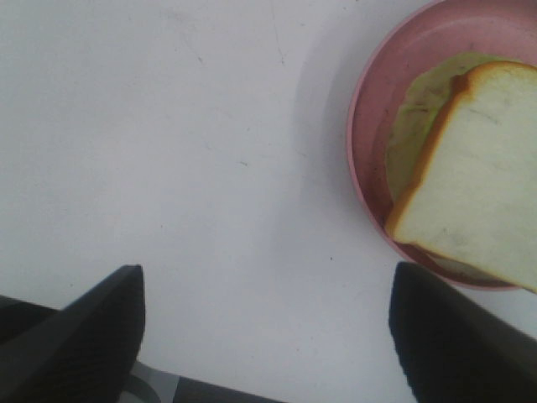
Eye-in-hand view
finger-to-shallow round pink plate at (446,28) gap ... 27.2 centimeters
